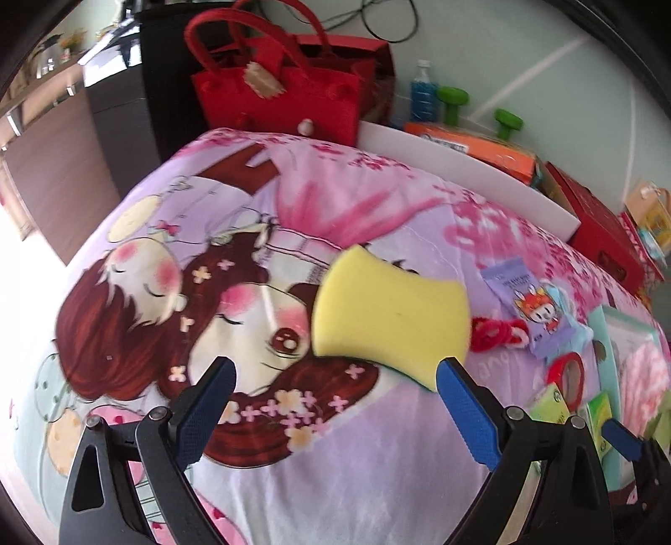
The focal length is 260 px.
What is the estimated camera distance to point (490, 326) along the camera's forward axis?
6.39 inches

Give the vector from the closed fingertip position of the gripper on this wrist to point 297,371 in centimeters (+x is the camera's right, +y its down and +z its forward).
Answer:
(-2.2, 1.7, 2.4)

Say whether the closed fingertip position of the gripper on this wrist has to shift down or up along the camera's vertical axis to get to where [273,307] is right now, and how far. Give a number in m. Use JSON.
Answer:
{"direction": "up", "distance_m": 0.021}

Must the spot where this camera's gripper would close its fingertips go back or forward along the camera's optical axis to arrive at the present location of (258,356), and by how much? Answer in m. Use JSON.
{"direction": "forward", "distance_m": 0.025}

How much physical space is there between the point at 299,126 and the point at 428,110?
1.080 feet

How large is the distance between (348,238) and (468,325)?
0.412 feet

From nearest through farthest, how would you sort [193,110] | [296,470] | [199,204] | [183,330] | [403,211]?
[296,470] → [183,330] → [199,204] → [403,211] → [193,110]

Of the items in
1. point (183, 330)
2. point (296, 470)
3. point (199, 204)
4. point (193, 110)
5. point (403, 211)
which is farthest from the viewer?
point (193, 110)

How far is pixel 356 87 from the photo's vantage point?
0.259m

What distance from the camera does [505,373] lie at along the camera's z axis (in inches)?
6.45

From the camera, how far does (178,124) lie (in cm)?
35.9

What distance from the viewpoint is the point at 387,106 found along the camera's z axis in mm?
469

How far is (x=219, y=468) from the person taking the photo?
0.113m

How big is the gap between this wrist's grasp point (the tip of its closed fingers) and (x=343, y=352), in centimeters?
1.4

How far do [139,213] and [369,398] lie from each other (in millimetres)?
262

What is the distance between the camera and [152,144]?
0.341 meters

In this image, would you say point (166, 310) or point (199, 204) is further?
point (199, 204)

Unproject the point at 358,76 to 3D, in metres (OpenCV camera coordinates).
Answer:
(0.031, -0.271, 0.245)

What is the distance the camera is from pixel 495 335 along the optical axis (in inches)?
6.42

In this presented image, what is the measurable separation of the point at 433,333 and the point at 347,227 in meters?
0.129

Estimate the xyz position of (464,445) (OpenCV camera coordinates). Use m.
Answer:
(0.085, 0.103, 0.131)

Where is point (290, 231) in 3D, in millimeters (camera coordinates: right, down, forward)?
(-38, -50, 220)

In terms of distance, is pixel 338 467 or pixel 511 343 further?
pixel 511 343

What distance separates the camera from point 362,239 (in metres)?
0.225

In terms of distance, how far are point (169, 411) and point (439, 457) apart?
150 millimetres

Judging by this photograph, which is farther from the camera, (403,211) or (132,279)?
(403,211)

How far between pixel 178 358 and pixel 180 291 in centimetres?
5.2
